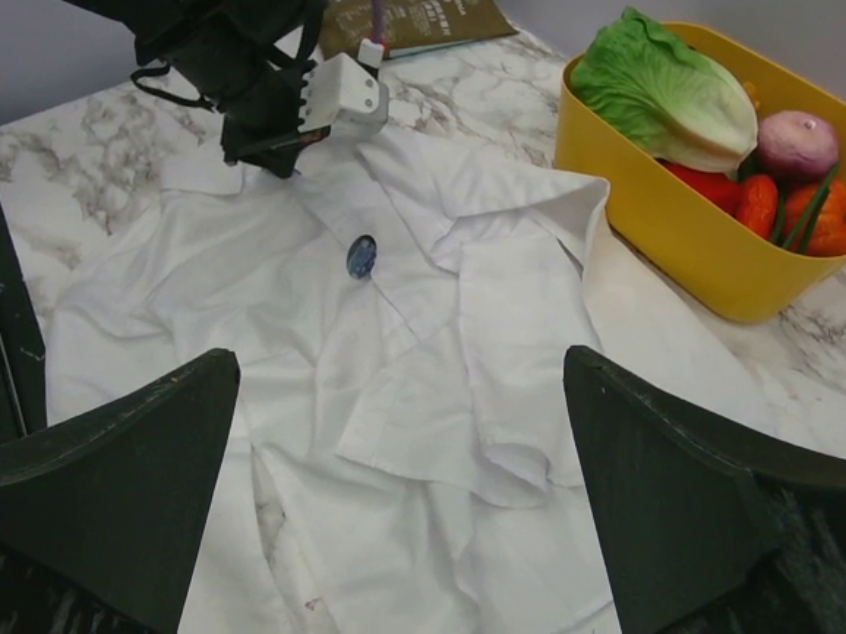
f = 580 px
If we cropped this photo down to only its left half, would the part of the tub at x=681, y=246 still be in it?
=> No
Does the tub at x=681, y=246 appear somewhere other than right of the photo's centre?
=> No
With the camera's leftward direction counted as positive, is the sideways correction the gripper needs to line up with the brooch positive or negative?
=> Positive
